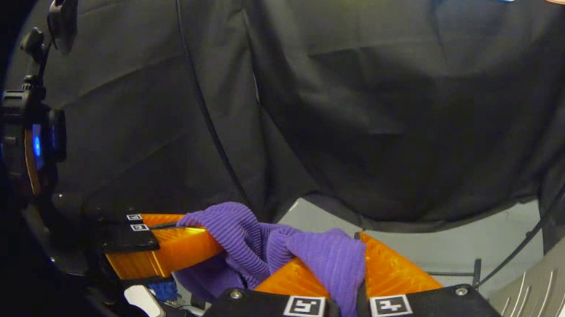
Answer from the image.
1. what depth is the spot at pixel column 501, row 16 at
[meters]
I'd estimate 0.339 m.
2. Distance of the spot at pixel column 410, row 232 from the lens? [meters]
Approximately 1.097 m.
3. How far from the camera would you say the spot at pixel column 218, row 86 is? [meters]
It's 0.941 m away.
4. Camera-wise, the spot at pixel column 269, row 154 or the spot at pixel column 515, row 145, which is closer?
Should be the spot at pixel column 515, row 145.
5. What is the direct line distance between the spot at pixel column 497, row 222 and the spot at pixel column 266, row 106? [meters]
roughly 1.430 m
